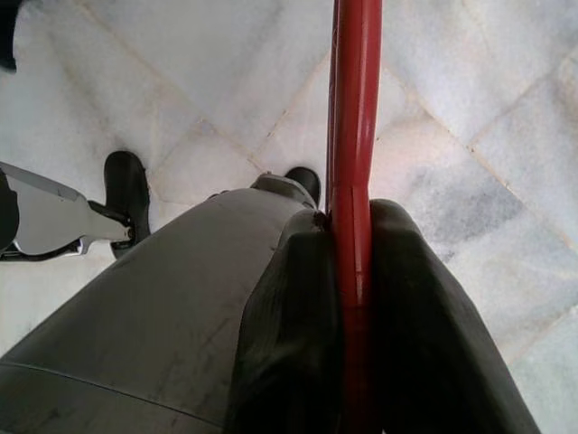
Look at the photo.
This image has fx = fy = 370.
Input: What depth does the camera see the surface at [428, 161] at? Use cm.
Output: 59.2 centimetres
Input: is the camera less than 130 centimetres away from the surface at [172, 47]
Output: yes
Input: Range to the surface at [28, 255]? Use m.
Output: 0.361 metres
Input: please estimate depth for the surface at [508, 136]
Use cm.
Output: 58.4 centimetres
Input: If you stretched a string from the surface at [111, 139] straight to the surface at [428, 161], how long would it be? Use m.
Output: 0.528 metres
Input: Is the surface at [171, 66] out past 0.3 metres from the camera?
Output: yes
